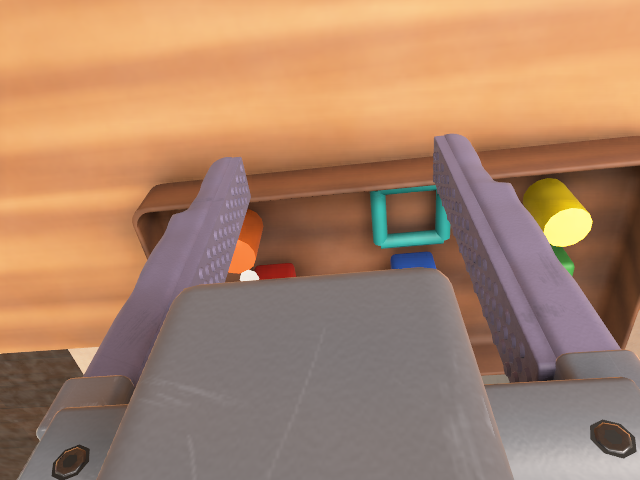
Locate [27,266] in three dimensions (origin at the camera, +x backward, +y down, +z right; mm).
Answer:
(-286, 16, -181)

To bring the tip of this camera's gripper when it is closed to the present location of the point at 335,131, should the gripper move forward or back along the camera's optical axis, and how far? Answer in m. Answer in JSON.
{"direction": "forward", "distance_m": 0.065}

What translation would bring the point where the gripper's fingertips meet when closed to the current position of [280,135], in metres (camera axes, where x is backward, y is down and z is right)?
(-0.067, -0.027, -0.026)

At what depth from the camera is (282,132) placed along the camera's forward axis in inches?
9.15

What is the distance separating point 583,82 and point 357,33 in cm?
10.7

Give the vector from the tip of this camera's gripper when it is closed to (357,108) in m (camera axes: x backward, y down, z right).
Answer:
(-0.058, -0.038, 0.012)

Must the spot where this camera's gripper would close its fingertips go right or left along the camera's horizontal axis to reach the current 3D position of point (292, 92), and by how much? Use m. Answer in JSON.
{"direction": "left", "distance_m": 0.020}

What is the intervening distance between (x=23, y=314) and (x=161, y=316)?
0.888 ft

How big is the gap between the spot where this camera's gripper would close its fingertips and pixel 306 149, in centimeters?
7.5

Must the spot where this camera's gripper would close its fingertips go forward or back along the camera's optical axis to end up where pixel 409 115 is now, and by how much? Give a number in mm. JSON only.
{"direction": "forward", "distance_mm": 59}

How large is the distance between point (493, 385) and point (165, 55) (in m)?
0.206

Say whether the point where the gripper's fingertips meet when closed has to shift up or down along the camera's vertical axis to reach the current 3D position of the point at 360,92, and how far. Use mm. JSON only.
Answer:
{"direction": "up", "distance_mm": 44}

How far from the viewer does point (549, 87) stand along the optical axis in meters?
0.216

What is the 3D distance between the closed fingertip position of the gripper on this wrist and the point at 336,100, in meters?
0.069

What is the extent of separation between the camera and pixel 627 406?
0.188 ft

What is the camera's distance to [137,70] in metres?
0.217

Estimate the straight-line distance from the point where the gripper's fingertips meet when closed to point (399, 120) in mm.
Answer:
76

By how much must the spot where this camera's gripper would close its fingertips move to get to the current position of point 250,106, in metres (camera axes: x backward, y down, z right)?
(-0.059, -0.039, -0.040)

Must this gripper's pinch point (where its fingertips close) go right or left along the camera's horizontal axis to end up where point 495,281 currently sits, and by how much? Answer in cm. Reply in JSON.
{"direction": "right", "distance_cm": 3.1}

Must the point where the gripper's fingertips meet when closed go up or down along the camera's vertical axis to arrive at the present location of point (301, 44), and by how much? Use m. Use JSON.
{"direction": "up", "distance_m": 0.062}
